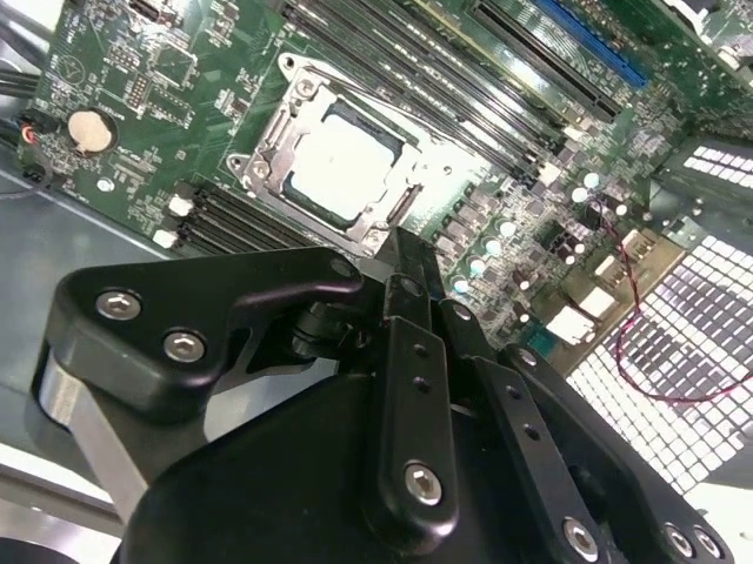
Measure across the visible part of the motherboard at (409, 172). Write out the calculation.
Actual span ≈ 33.2 cm
Edges: (26, 172), (661, 172)
Span in the image = 661 - 26 = 635 px
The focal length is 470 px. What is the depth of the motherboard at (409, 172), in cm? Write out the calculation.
Distance from the camera = focal length · actual span / span in the image = 470 · 33.2 / 635 = 24.6 cm
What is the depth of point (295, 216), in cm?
25.5
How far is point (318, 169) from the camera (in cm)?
23.7
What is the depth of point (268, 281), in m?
0.094
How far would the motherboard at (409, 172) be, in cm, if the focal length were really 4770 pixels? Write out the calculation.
Distance from the camera = focal length · actual span / span in the image = 4770 · 33.2 / 635 = 249.4 cm
